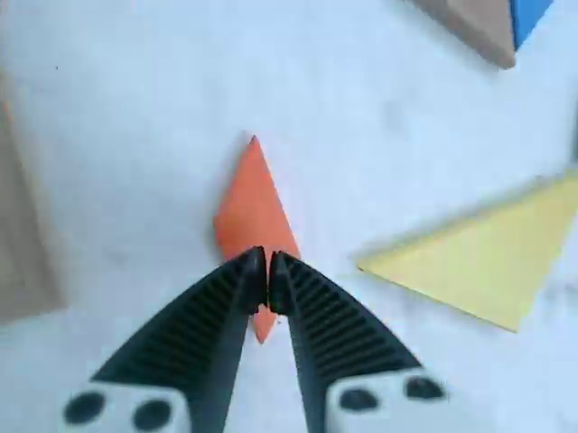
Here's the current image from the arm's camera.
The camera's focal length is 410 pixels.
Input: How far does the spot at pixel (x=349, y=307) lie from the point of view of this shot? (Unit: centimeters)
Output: I'd say 10.5 centimeters.
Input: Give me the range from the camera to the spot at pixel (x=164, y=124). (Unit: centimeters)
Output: 15.3 centimeters or so.
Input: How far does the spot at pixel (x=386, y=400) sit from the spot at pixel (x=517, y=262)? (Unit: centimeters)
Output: Roughly 11.5 centimeters in a straight line.
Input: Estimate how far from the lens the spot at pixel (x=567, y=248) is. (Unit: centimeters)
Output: 16.7 centimeters from the camera.
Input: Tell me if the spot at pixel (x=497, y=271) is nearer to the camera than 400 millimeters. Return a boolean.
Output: True
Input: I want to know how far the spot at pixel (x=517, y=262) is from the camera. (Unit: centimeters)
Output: It's about 16.4 centimeters away.
